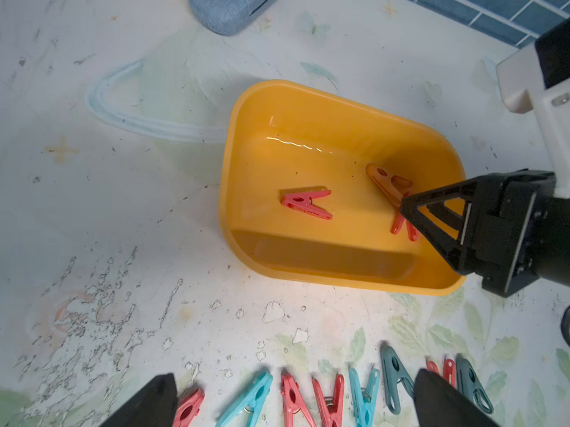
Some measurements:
- The grey-blue fabric case at <225, 8> - right of the hand or not?
= No
- Relative to the gripper's current aim, how far over and up or down is the red clothespin at <293, 403> in cm? Digits only. Use signs: + is left and up.
= 0, -14
- how far do the fingers have to go forward to get to the grey-blue fabric case at <225, 8>
Give it in cm. Digits only.
= 27
- Vertically, in the gripper's view, how far is the grey-blue fabric case at <225, 8> from the jaws' center line in cm? Digits only. Use signs: + is up.
= 16
- Forward gap along the gripper's pointing direction between gripper tips and the red clothespin at <293, 403> in cm? Digits only.
= 8
